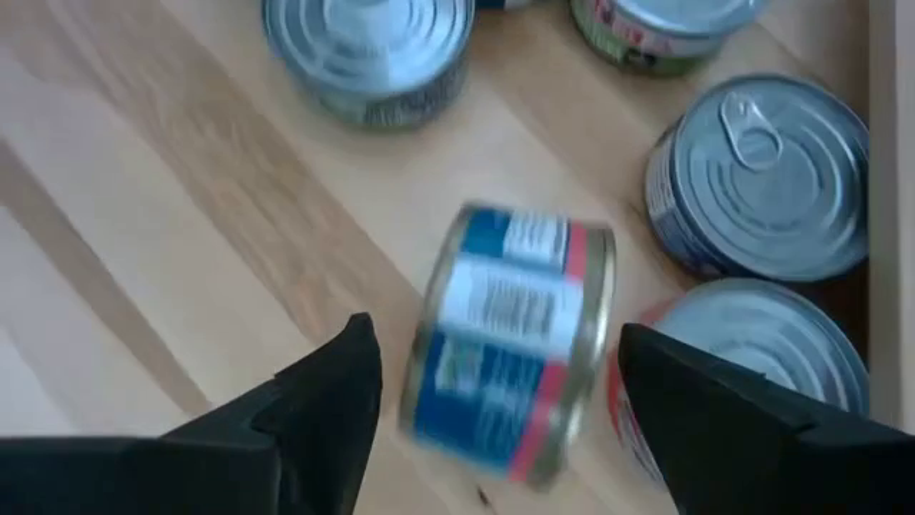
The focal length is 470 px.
Select right or left: which side of the pull-tab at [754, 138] is the gripper on in the image?
a: left b: right
a
Does the silver-lidded tin at [758, 173] need to be pushed right or left to be horizontally centred in the photo?
a: right b: left
b
